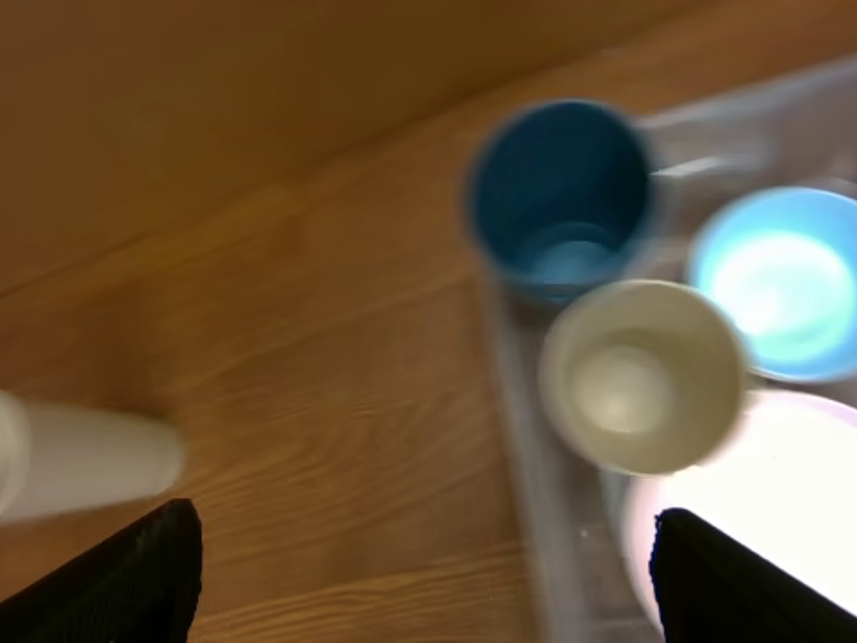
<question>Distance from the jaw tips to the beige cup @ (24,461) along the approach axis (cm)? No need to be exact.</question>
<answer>23</answer>
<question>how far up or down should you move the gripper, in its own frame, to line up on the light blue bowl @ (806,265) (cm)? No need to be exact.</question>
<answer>down 6</answer>
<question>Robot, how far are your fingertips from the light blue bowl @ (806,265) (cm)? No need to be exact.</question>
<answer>38</answer>
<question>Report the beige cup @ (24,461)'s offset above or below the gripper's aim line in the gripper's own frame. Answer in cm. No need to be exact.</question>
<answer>down 17</answer>
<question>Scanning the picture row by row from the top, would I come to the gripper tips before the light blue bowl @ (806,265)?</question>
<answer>no</answer>
